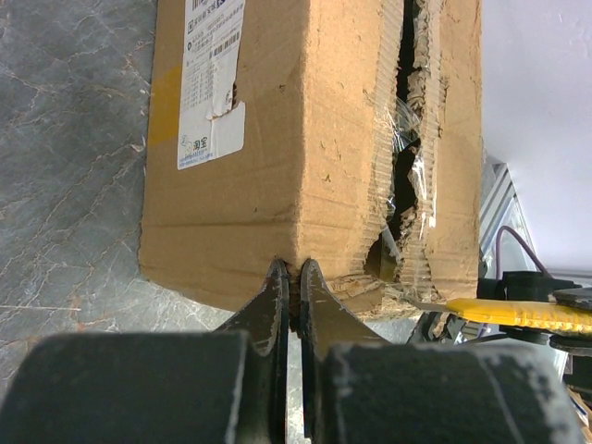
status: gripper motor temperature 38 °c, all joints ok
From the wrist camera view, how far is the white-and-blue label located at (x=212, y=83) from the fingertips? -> 10.7 cm
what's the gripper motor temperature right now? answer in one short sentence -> the gripper motor is at 38 °c.
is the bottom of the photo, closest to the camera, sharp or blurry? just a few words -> a bit blurry
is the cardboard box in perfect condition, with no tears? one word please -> no
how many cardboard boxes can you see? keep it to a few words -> just one box
